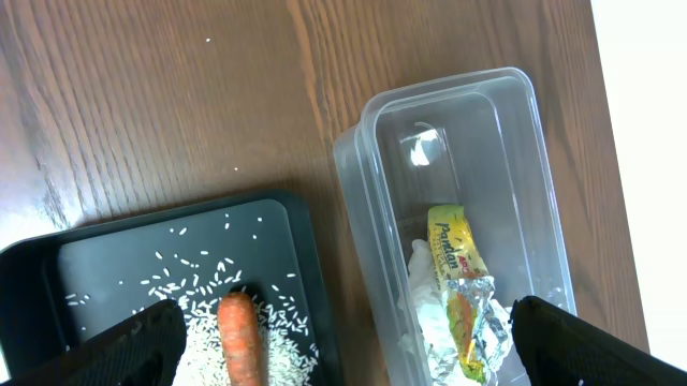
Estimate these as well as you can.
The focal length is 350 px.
**How far must the end effector travel sideways and vertically to aim directly at the carrot located at (237, 321)? Report lengths in mm. Roughly is fine.**
77 to the left, then 120 down

**Please report the left/right offset of the black tray located at (72, 262) from the gripper. Report lengths in mm. Roughly is fine.**
189 to the left

**Along the approach direction, how far must the gripper still advance to reach the carrot located at (237, 321)? Report lengths in mm. Roughly is fine. Digits only.**
113

